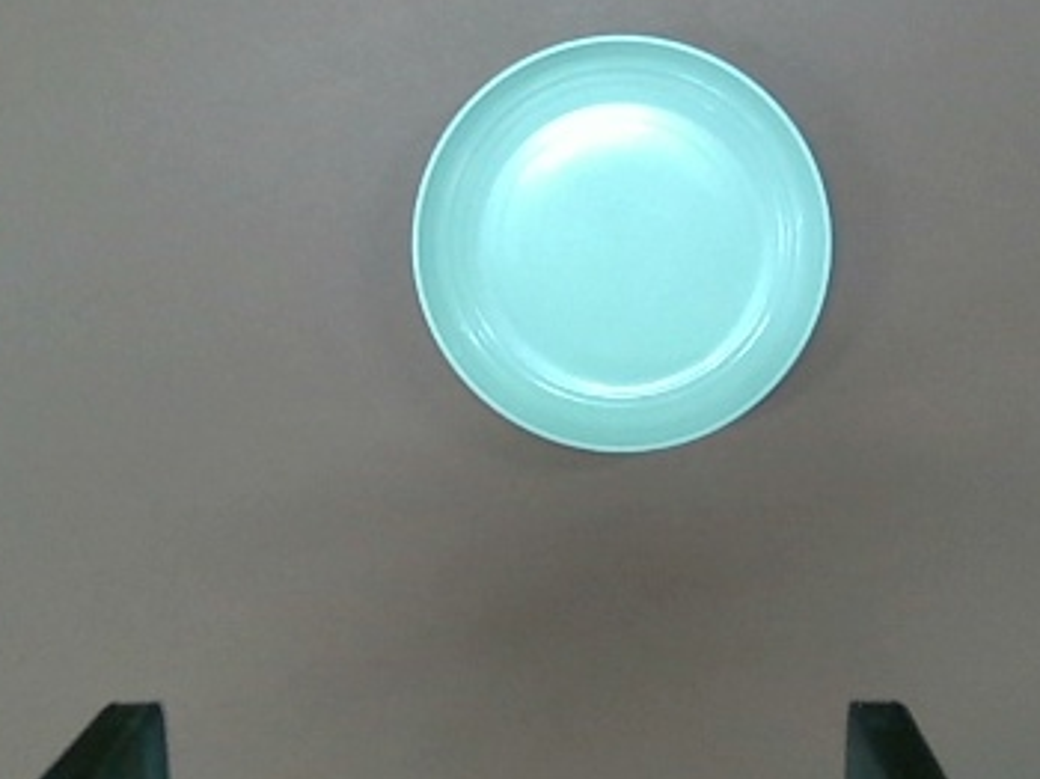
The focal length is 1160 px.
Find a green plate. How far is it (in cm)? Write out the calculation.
Position in the image: (622, 242)
Endpoints: (411, 245), (833, 245)
Apparent span = 833 - 411 = 422 px
Actual span ≈ 19.9 cm
Distance from the camera = focal length × actual span / apparent span = 1160 × 19.9 / 422 = 54.7 cm
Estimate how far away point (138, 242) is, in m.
0.573
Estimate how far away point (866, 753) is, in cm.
13.9
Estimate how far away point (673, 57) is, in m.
0.537
